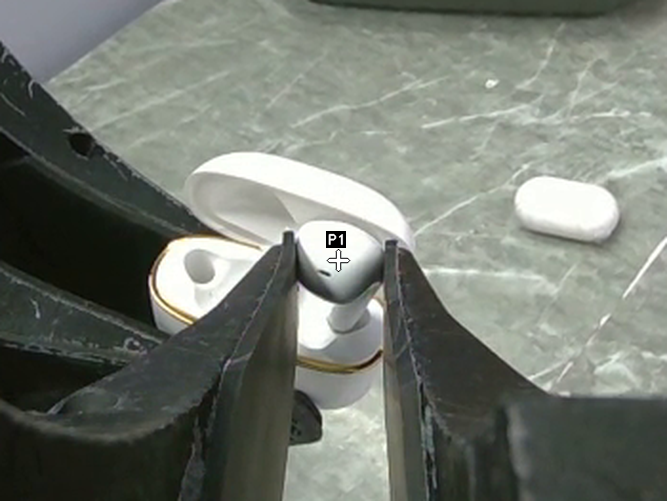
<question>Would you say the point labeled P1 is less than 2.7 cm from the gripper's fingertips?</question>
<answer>Yes</answer>
